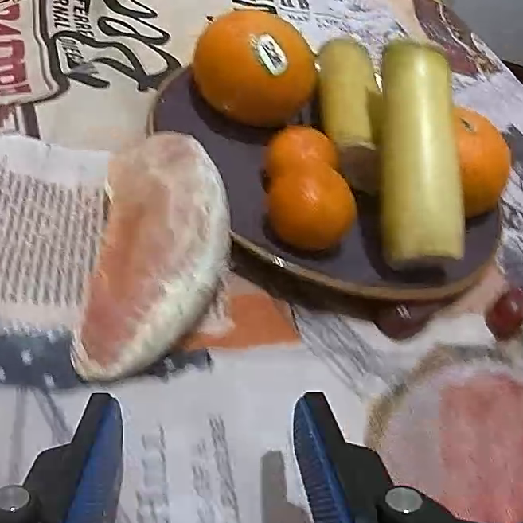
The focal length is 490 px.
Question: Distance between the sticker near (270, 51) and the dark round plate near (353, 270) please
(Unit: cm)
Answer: 11.1cm

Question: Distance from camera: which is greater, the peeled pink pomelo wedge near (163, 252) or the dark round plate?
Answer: the dark round plate

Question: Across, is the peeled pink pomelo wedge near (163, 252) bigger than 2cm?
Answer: yes

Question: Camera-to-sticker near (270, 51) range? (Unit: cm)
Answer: 21.5cm

